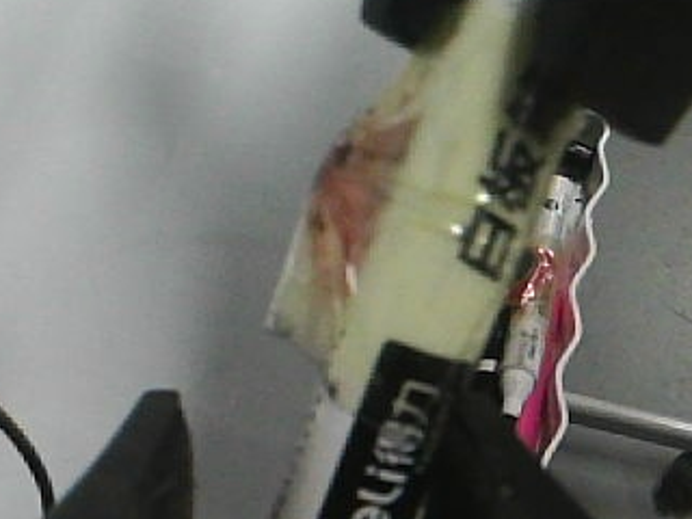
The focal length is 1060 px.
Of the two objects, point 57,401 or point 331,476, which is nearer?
point 331,476

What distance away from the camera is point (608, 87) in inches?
4.12

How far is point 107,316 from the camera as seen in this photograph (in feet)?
0.732

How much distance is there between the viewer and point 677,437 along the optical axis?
3.840 ft

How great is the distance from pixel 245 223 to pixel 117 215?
0.037 metres

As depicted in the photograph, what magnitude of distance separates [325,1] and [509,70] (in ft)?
0.678

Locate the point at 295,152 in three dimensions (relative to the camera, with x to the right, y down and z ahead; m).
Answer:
(-0.013, -0.028, 0.277)

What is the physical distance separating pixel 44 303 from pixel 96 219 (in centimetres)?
2.3

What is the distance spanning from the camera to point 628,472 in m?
1.217

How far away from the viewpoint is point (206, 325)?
0.797 ft

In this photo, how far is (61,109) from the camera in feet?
0.741

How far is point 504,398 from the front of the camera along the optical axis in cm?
42.9

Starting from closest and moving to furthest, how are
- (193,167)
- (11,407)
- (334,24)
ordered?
(11,407) → (193,167) → (334,24)

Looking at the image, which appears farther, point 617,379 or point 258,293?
point 617,379

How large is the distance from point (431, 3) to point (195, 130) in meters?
0.142

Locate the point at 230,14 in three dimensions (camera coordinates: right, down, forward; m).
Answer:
(-0.030, -0.064, 0.271)

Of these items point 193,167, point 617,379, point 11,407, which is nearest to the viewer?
point 11,407

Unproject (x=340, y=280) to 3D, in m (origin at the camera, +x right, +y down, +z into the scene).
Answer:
(-0.001, 0.002, 0.115)

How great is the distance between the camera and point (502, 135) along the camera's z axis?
0.335 ft

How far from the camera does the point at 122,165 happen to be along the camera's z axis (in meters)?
0.235

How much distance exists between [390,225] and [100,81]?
0.149 metres

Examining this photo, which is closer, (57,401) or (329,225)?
(329,225)

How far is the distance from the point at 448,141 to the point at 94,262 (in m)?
0.137
